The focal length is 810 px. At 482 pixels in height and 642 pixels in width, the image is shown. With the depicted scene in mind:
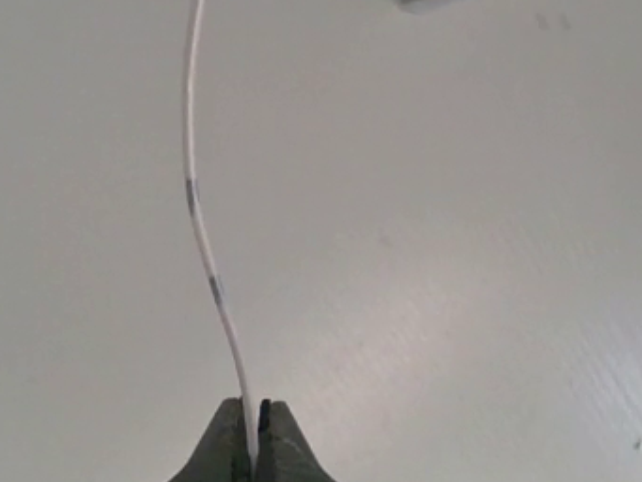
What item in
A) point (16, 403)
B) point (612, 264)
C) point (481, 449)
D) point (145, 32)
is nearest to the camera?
point (16, 403)

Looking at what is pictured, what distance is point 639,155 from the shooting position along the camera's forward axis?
0.425m

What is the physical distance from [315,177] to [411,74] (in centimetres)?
6.4

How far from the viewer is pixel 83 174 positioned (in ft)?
0.944

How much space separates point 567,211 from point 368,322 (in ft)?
0.403

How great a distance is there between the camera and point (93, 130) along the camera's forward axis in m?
0.289

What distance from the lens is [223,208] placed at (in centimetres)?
31.4

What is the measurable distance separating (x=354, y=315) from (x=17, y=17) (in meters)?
0.174

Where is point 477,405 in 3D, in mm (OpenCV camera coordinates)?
(73, 78, 380)

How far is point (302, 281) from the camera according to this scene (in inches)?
13.09

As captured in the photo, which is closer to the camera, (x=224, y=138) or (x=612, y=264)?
(x=224, y=138)

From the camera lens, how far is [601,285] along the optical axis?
41.6 centimetres

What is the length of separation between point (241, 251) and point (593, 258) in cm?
19.1

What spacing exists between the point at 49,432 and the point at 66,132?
0.108 metres

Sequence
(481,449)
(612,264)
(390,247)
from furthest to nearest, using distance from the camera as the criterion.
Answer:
(612,264)
(481,449)
(390,247)

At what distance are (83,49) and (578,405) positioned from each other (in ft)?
0.951

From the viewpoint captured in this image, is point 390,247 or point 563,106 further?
point 563,106

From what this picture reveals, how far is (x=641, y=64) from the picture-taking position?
424mm

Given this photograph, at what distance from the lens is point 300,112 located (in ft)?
1.083

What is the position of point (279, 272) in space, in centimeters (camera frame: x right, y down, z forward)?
(-1.7, 1.3, 32.7)

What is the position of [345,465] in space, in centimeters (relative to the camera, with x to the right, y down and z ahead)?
(1.0, 9.8, 34.5)

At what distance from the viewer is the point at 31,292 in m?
0.279

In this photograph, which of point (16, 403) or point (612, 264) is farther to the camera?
point (612, 264)
